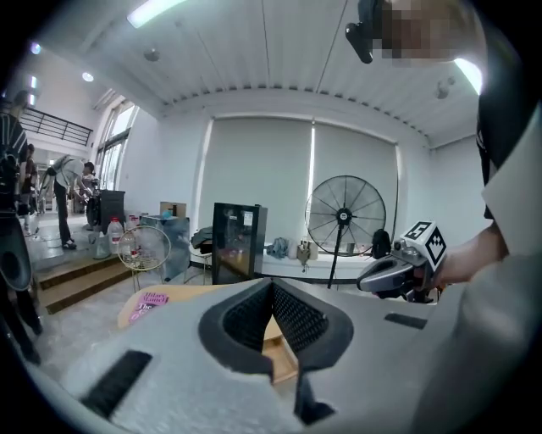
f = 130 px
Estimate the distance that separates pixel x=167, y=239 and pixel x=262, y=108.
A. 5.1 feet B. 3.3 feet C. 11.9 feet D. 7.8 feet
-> D
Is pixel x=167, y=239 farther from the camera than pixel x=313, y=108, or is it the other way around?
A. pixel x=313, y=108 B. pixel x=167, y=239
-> A
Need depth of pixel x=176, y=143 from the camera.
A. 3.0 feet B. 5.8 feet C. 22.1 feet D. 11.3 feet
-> B
